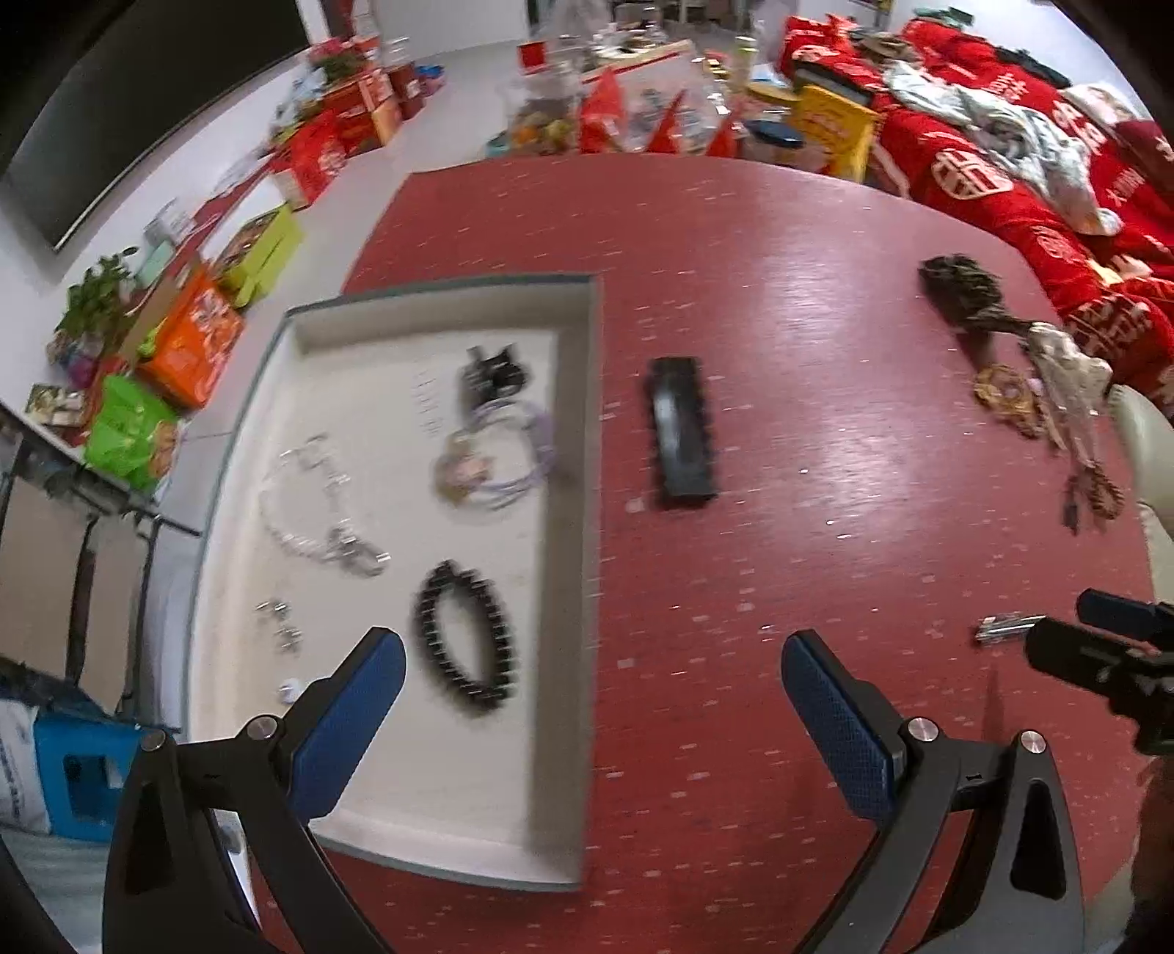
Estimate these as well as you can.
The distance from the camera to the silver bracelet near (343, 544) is 204 millimeters.
